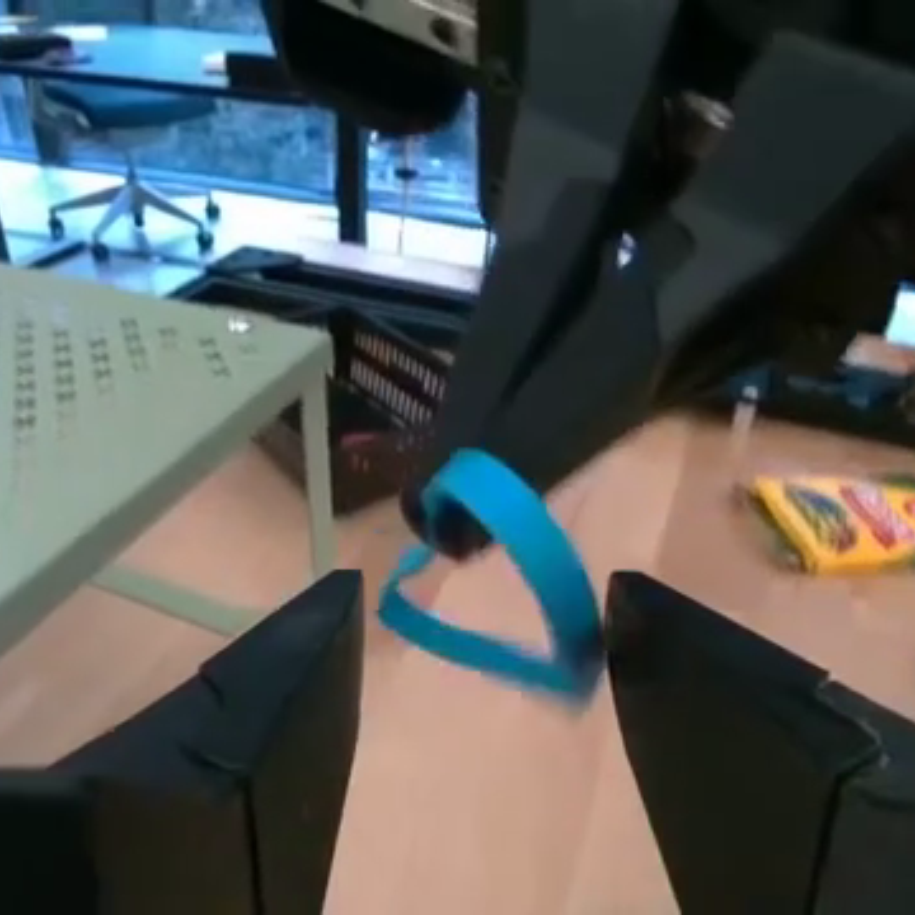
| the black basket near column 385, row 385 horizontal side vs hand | left |
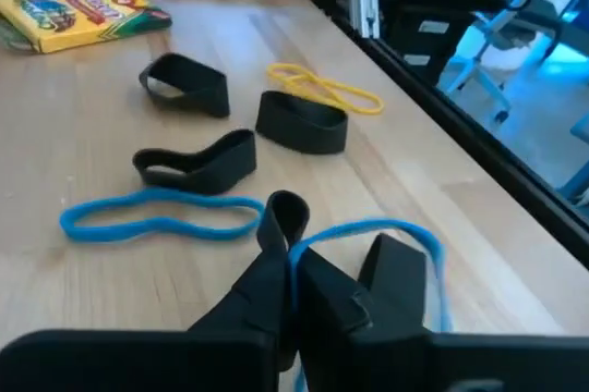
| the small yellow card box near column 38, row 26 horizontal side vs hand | left |
